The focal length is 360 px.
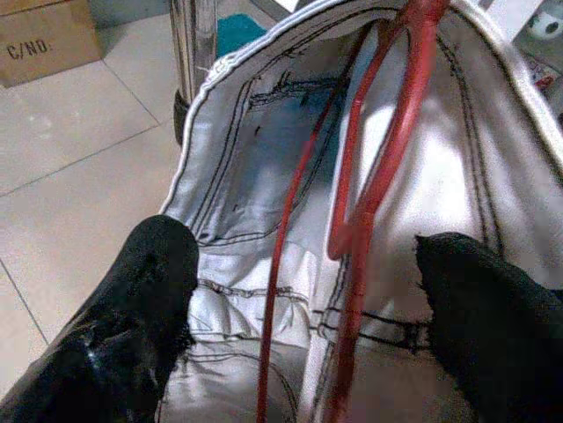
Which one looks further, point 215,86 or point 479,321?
point 215,86

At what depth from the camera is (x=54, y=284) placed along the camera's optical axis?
0.825 metres

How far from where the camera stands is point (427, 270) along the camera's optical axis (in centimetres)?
9.4

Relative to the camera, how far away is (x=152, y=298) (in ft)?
0.234

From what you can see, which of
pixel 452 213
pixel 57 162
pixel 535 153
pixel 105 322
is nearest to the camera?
pixel 105 322

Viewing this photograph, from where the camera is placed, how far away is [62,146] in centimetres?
97.5

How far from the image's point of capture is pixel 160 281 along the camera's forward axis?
7.6 centimetres

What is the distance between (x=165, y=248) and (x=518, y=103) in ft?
0.299

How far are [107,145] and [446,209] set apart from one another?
1.050 meters

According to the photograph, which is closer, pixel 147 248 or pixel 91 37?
pixel 147 248

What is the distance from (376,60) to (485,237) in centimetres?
6.6

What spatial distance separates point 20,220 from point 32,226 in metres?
0.036

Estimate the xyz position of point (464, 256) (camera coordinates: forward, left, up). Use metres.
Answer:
(0.084, -0.043, -0.012)

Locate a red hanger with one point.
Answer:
(378, 175)

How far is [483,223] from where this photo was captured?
10.4 centimetres

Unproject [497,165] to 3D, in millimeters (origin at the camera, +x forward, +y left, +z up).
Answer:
(96, -58, 11)

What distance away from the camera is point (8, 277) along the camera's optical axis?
32.38 inches

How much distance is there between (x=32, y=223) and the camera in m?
0.879
